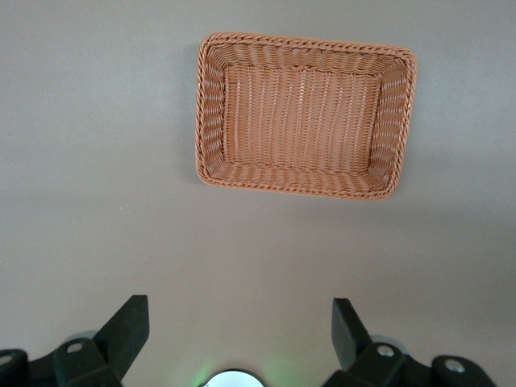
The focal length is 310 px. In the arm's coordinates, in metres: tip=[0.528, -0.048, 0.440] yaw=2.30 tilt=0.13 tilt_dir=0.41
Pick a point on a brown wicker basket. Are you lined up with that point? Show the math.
Brown wicker basket: pixel (306, 42)
Where the gripper would land: (263, 186)
Offset right in the image ≈ 0.072 m
Offset up in the image ≈ 0.227 m
Image right, in the arm's axes = (cos(yaw), sin(yaw)) = (cos(2.30), sin(2.30)) = (-0.666, 0.746)
Image up, in the arm's axes = (-sin(yaw), cos(yaw)) = (-0.746, -0.666)
Move = offset right × image right + offset up × image up = 0.072 × (-0.666, 0.746) + 0.227 × (-0.746, -0.666) = (-0.217, -0.097) m
Target = tip + move = (0.528, -0.048) + (-0.217, -0.097) = (0.311, -0.145) m
Length of the move = √((-0.217)² + (-0.097)²) = 0.238 m
Lined up (within 0.02 m)? 0.238 ≥ 0.02, so no
